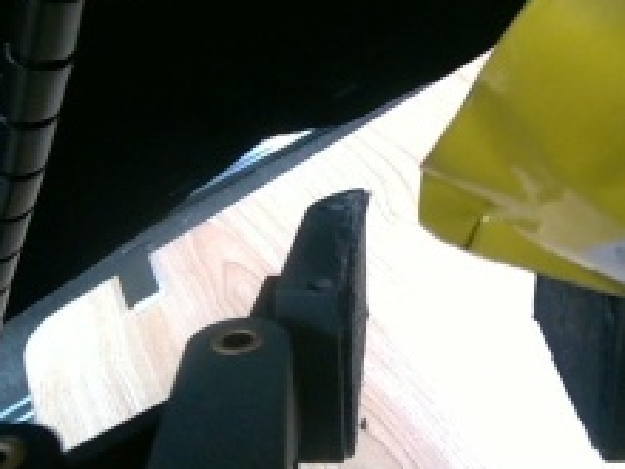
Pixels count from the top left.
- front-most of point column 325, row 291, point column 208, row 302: point column 325, row 291
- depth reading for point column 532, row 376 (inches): 10.4
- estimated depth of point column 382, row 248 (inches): 13.6
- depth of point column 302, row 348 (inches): 3.1
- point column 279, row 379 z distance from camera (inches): 2.6
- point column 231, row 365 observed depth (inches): 2.7
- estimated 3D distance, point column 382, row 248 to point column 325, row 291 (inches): 10.6
